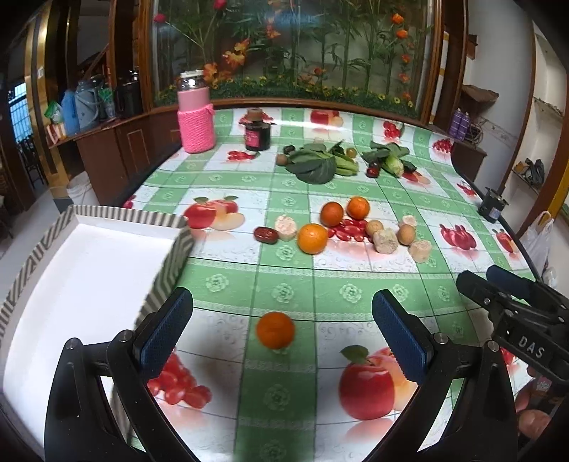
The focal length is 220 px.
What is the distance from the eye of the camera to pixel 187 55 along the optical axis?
35.28 inches

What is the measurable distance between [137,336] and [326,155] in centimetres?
39.9

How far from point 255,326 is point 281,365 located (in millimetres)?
42

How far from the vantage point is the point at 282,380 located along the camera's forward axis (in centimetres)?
14.3

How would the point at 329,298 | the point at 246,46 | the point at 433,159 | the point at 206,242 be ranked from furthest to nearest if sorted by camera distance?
1. the point at 246,46
2. the point at 433,159
3. the point at 206,242
4. the point at 329,298

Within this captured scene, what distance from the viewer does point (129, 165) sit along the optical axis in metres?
1.147

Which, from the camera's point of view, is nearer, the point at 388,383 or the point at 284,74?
the point at 388,383

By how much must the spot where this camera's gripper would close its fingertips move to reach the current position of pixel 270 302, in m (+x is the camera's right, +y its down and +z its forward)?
(-0.011, 0.031, 0.067)

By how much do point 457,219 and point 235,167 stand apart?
43.7 centimetres

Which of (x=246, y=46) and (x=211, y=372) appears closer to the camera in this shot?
(x=211, y=372)

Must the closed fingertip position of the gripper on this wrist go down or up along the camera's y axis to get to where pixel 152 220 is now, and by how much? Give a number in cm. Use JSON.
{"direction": "up", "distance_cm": 4.8}

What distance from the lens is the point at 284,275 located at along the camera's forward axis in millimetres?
222

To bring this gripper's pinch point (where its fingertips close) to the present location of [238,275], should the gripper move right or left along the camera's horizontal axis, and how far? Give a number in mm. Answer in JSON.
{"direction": "left", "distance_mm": 44}

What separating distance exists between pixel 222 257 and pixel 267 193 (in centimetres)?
13.4

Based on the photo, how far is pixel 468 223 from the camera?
1.030ft

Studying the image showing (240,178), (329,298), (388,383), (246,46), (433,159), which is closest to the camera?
(388,383)

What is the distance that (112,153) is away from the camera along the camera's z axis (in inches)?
40.35

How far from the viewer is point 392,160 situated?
40.0 cm

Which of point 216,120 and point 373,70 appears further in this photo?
point 373,70

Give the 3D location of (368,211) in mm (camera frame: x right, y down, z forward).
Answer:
(120, -29, 286)

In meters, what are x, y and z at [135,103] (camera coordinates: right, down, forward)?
(-0.899, -0.789, 0.947)

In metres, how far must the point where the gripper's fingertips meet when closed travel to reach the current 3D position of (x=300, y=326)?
0.072

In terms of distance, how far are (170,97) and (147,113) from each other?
170 millimetres

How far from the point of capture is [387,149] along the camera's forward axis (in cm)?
42.8

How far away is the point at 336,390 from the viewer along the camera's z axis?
136 mm

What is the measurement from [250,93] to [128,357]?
1.343 meters

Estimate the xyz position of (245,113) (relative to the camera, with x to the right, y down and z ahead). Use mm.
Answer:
(-100, -329, 541)
